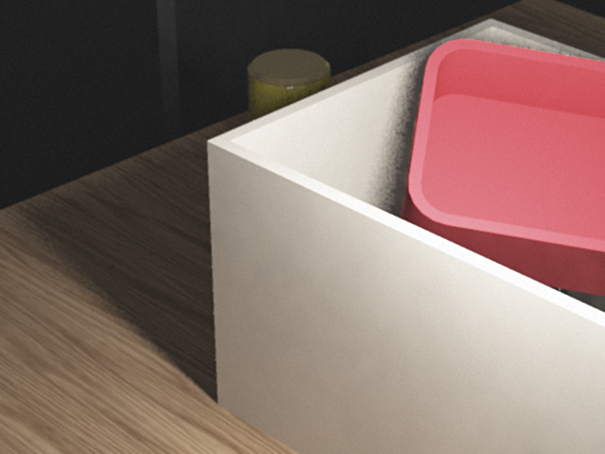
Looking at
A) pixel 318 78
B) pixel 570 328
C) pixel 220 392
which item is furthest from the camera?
pixel 318 78

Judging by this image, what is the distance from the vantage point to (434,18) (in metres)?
4.161

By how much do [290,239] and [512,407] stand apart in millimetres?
199

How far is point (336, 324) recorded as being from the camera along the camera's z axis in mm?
1214

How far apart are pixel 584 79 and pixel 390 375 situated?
24.7cm

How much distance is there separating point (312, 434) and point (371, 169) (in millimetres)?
214

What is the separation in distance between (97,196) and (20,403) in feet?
1.074

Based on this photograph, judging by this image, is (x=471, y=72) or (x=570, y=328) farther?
(x=471, y=72)

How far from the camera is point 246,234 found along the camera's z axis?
1.251 metres

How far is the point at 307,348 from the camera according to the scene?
1.246 metres

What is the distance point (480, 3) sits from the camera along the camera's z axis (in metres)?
4.237

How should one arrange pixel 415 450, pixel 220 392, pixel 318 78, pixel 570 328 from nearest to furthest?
pixel 570 328, pixel 415 450, pixel 220 392, pixel 318 78

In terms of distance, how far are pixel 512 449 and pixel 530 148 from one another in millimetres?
240

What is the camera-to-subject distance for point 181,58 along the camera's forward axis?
126.32 inches

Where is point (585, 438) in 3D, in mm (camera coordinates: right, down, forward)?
(168, 126, 1078)

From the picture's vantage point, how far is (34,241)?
1.571m

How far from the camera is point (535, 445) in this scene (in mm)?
1112

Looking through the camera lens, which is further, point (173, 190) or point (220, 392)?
point (173, 190)

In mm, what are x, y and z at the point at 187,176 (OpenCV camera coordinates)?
(-106, -47, 1674)

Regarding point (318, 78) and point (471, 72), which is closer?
point (471, 72)

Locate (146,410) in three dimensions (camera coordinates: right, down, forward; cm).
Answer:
(-11.6, 13.6, 134.8)

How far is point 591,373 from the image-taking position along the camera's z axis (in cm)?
105.5

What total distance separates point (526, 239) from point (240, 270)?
214 mm
